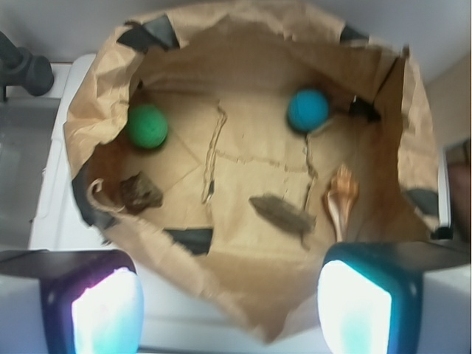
- the blue ball seen at <308, 107> measured width (mm): 39
- the blue ball seen at <308, 107> z-depth (mm): 235
